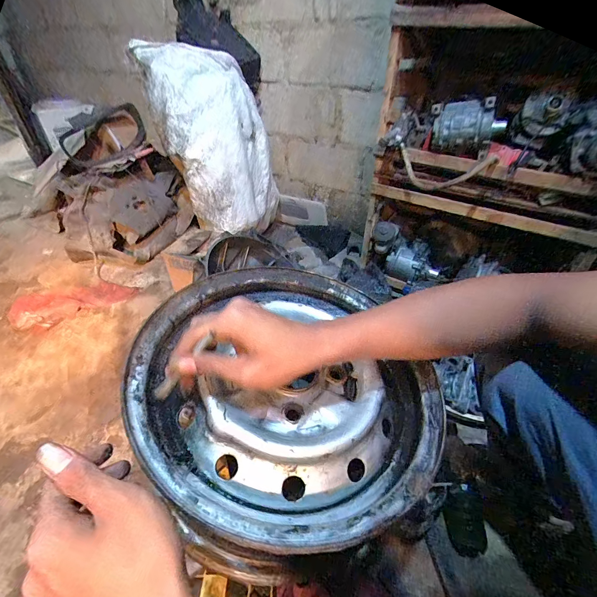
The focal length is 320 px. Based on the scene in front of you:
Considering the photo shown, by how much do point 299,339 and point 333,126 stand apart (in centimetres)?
121.5

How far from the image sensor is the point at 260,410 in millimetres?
343

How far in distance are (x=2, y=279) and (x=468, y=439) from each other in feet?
5.726

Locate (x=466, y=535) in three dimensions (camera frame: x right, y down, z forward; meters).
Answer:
(0.339, 0.479, 0.642)

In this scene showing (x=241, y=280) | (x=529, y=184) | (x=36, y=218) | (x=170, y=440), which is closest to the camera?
(x=170, y=440)

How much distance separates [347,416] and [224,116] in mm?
1069

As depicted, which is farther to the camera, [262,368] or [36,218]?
[36,218]

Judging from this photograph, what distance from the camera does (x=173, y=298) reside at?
0.417 metres

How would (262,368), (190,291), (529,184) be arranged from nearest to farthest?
(262,368) < (190,291) < (529,184)

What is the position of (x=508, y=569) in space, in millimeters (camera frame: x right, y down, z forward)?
(399, 516, 604)

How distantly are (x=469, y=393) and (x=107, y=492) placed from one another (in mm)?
822

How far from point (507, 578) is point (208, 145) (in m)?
1.343

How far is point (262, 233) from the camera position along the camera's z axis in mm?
1461

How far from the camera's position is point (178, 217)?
1421 mm

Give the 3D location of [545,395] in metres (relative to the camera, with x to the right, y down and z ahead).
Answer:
(0.271, 0.107, 0.348)

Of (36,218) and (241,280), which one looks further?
(36,218)

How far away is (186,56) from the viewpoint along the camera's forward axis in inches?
39.41

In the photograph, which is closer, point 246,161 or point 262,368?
point 262,368

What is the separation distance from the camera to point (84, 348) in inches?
40.19

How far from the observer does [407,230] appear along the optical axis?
1.127m

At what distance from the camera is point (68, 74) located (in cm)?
187.9

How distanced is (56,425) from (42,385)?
15.4 cm

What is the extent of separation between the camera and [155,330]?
37.8 cm
